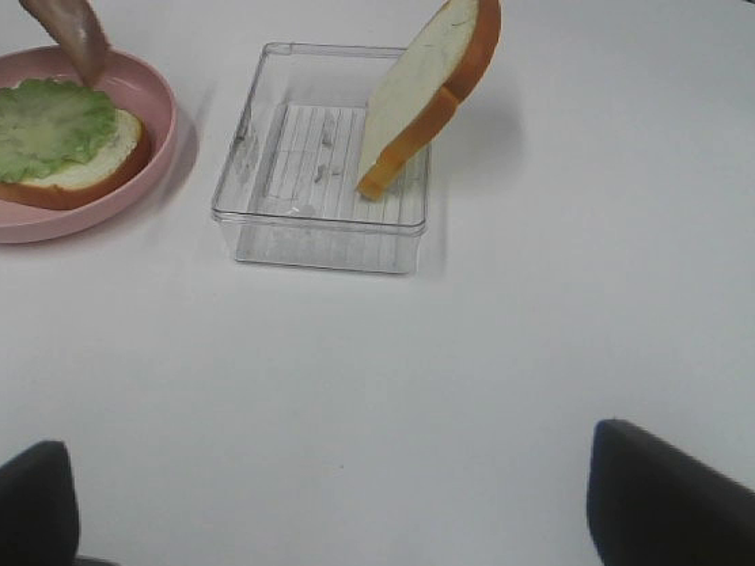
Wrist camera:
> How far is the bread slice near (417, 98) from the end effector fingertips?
Distance is 13.9 in.
